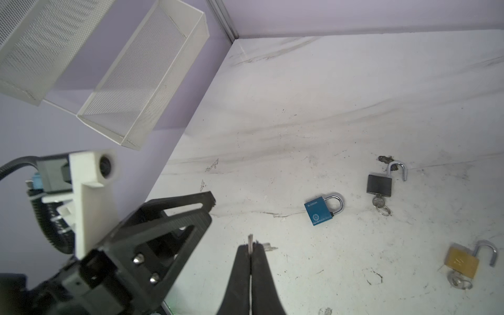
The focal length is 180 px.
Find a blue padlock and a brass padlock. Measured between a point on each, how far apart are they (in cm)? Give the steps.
Blue padlock: pixel (317, 209), depth ≈ 31.0 cm
Brass padlock: pixel (455, 257), depth ≈ 22.6 cm
Gap across the image ≈ 14.8 cm
Depth gap = 31.0 - 22.6 = 8.4 cm
Total distance = √(gap across the image² + depth gap²) = √(14.8² + 8.4²) = 17.0 cm
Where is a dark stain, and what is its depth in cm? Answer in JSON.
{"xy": [384, 159], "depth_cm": 30.6}
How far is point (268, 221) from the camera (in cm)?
35.3
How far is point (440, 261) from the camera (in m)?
0.236
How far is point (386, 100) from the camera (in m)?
0.339
